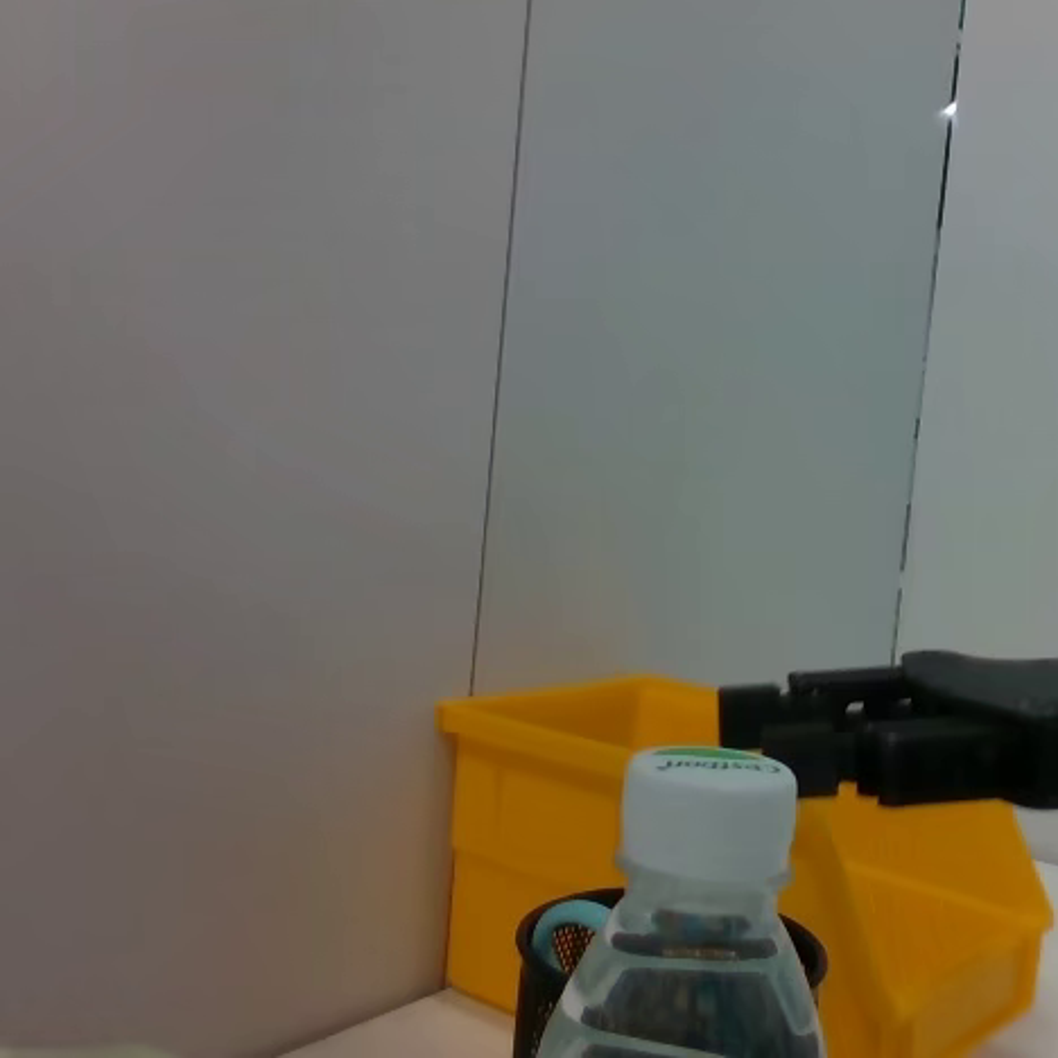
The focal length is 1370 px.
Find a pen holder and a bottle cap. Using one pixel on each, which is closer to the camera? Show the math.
Pen holder: pixel (550, 957), depth: about 36.6 cm
Bottle cap: pixel (706, 810), depth: about 23.5 cm
Comparison: 23.5 < 36.6
Closer to the camera: bottle cap
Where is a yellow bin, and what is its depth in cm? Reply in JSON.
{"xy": [921, 898], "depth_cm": 57.3}
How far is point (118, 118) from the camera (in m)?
0.416
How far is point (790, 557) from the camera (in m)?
0.785
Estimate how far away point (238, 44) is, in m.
0.448
